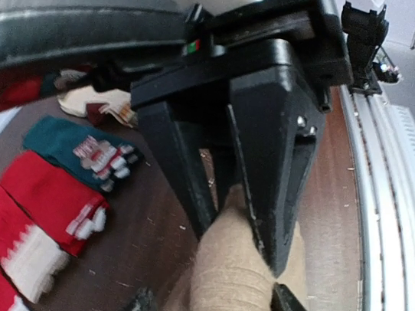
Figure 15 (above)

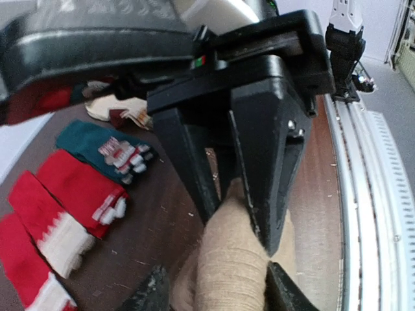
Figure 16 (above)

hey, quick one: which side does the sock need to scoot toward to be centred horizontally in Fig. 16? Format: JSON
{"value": "right"}
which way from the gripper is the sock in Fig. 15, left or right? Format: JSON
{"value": "left"}
